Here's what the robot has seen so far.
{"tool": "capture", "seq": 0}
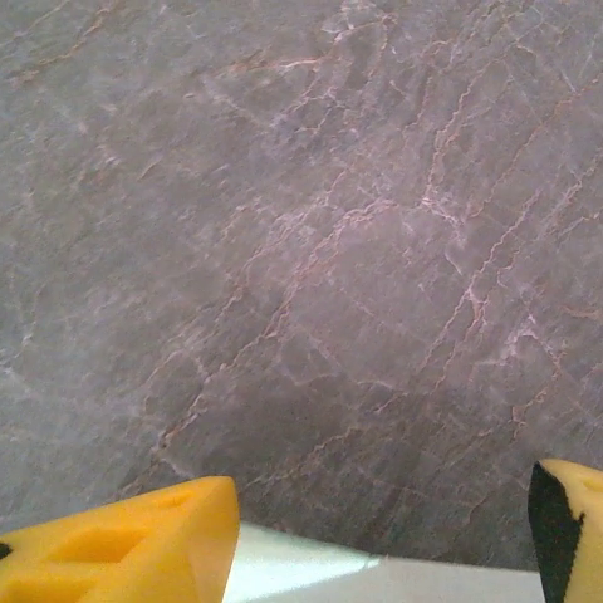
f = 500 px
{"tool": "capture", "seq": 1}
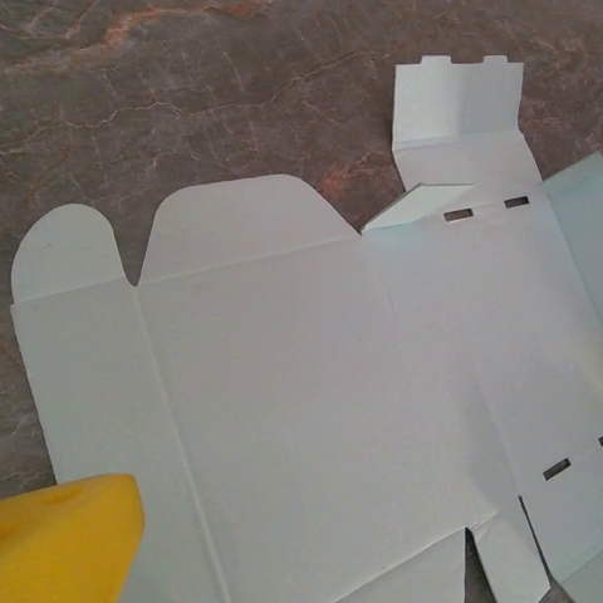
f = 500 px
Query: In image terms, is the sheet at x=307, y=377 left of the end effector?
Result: yes
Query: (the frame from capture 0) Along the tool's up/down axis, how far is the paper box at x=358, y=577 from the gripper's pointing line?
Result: Target offset 0.117 meters down.
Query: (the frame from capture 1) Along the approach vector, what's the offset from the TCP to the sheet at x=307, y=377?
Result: Estimated 0.108 meters.
